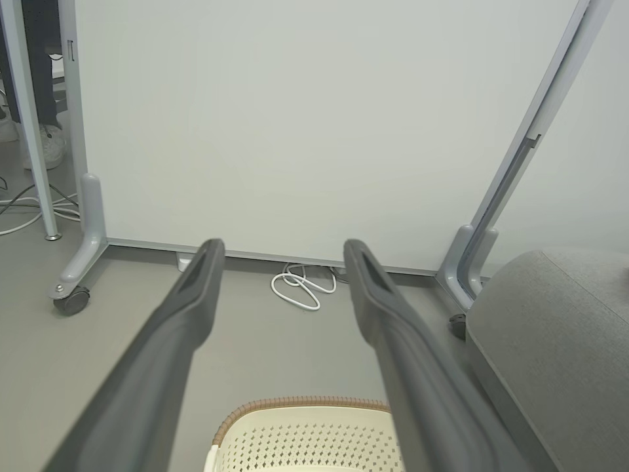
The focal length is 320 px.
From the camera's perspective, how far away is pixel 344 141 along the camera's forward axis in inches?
28.35

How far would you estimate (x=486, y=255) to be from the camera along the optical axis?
0.948 m

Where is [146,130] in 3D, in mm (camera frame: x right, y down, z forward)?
(-354, -224, 645)

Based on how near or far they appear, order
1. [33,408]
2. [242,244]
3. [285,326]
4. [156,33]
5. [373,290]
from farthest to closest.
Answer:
[242,244], [285,326], [156,33], [33,408], [373,290]

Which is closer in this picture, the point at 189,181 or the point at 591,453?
the point at 591,453

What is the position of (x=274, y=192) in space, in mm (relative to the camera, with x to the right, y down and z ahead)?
(-95, -105, 762)

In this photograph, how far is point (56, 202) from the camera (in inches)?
38.78

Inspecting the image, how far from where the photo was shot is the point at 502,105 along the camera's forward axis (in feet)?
2.393

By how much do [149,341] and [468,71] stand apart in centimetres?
80.0

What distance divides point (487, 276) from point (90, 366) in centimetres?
104.5

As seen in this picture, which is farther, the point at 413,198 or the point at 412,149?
the point at 413,198

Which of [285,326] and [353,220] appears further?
[353,220]

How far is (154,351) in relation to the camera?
0.066 meters

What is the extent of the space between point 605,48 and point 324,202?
0.693 metres

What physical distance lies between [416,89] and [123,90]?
0.602m

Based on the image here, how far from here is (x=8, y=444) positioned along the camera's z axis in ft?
1.414

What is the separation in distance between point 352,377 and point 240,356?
0.237 metres

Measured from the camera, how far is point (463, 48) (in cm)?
65.1

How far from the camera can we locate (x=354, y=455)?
49.9 cm

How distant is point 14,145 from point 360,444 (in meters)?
1.742

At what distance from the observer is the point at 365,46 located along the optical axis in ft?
2.047

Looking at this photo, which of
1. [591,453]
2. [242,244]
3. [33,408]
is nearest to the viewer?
[591,453]

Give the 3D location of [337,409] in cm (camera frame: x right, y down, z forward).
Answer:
(3.2, 24.5, 45.9)
